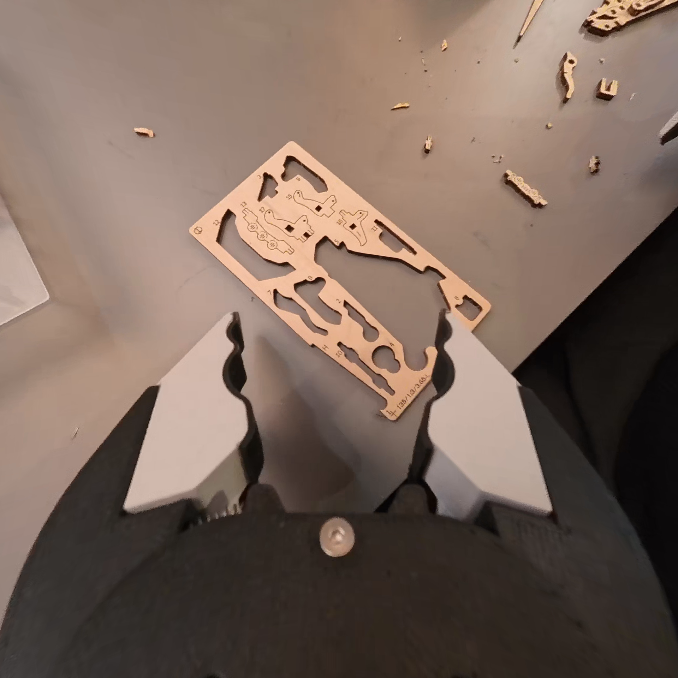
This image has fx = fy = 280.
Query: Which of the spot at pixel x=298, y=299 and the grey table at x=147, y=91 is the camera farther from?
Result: The grey table at x=147, y=91
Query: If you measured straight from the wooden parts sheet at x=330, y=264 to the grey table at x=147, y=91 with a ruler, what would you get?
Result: 180 millimeters
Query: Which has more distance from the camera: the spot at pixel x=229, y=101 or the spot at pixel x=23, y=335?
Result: The spot at pixel x=229, y=101
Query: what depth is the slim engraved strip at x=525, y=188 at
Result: 182 millimeters
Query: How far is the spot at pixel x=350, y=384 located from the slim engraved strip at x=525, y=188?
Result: 168 millimeters
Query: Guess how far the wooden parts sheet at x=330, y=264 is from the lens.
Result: 175 millimeters
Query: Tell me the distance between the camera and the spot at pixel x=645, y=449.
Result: 153 millimeters
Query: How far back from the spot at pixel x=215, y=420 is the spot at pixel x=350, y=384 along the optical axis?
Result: 86 millimeters
